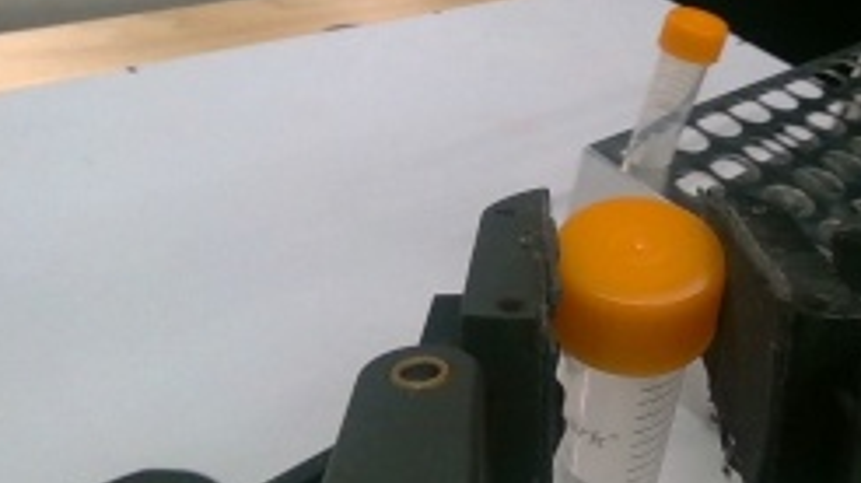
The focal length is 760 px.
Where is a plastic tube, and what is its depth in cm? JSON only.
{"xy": [691, 40], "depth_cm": 24.2}
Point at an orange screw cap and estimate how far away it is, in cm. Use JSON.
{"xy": [638, 250], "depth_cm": 9.7}
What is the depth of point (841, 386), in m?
0.078
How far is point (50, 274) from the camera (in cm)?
27.8
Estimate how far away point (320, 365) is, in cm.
26.9
